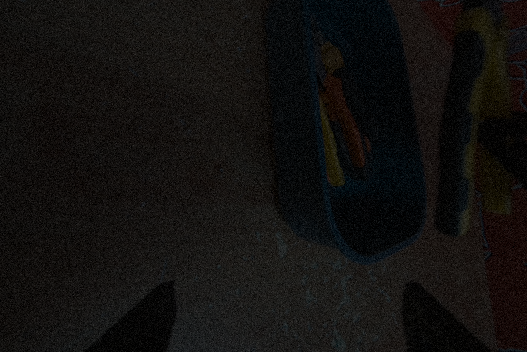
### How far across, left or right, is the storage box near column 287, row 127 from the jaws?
0.3 centimeters right

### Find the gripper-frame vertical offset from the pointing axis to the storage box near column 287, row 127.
1.3 centimeters up

